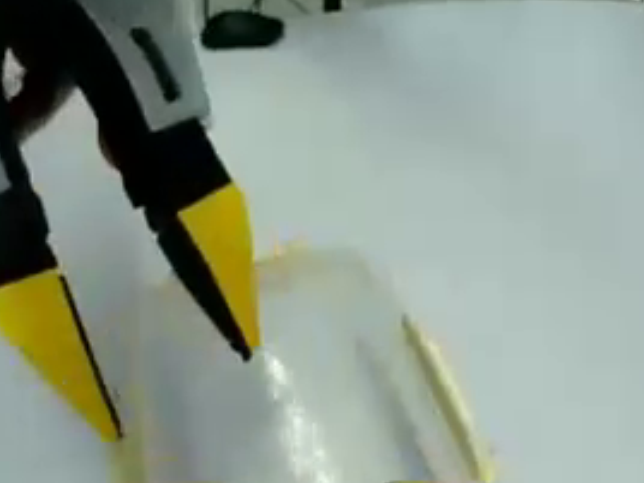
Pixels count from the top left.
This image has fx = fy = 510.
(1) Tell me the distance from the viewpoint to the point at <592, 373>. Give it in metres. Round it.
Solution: 0.24 metres
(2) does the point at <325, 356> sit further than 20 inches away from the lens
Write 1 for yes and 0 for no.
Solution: 0
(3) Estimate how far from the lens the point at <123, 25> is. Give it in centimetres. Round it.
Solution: 13 centimetres
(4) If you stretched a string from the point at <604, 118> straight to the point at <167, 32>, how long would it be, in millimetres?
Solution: 424 millimetres
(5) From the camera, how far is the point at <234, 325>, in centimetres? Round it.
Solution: 15 centimetres
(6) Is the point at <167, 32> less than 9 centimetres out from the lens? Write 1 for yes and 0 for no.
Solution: 0
